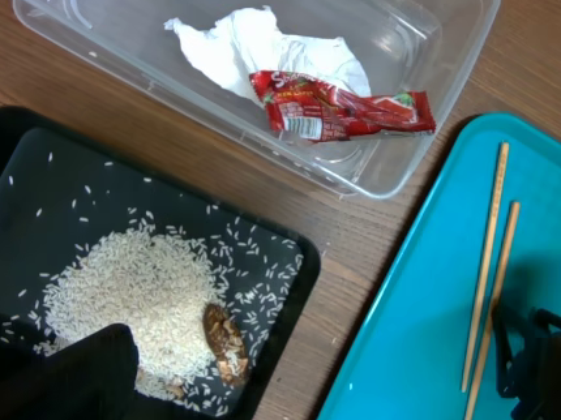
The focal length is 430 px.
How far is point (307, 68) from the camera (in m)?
0.335
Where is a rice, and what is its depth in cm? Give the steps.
Position in the image: (140, 283)
Edge pixels: (57, 280), (201, 327)
Apparent span = sqrt((201 - 57)**2 + (327 - 280)**2) = 151 px
True span ~ 11.9 cm
Distance = focal length * true span / apparent span = 430 * 11.9 / 151 = 33.9 cm
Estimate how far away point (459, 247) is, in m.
0.403
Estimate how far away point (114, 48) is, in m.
0.327
